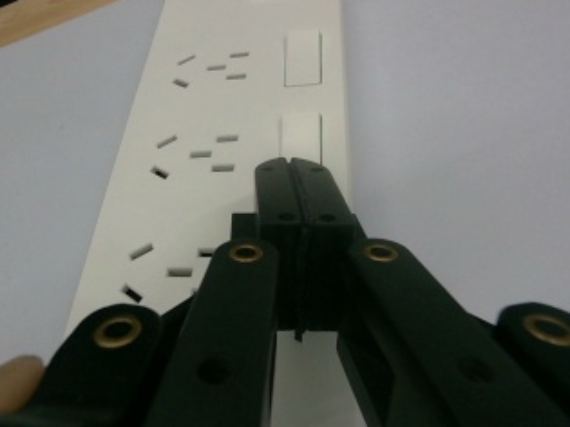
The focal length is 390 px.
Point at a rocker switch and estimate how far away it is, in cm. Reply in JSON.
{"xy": [303, 136], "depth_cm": 13.9}
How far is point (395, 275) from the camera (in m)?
0.072
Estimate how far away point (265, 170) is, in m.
0.110
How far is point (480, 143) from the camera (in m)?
0.152
